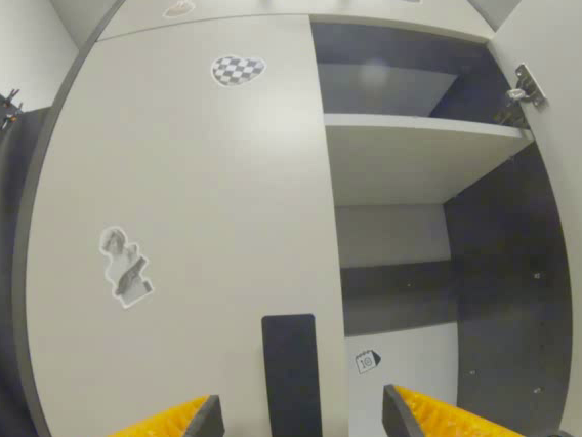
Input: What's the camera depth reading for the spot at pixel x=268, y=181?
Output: The picture puts the spot at pixel x=268, y=181 at a depth of 9.2 inches.
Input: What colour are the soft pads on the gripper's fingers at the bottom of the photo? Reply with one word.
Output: Orange
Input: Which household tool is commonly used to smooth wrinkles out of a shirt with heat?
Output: An iron
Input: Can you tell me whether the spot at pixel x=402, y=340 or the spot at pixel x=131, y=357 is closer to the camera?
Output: Between the spot at pixel x=131, y=357 and the spot at pixel x=402, y=340, the nearer to the camera turns out to be the spot at pixel x=131, y=357.
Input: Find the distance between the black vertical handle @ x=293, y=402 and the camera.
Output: Measured from the camera, the black vertical handle @ x=293, y=402 is 6.1 inches away.
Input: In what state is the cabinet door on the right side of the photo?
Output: Open
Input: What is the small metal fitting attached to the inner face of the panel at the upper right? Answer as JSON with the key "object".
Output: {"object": "hinge"}
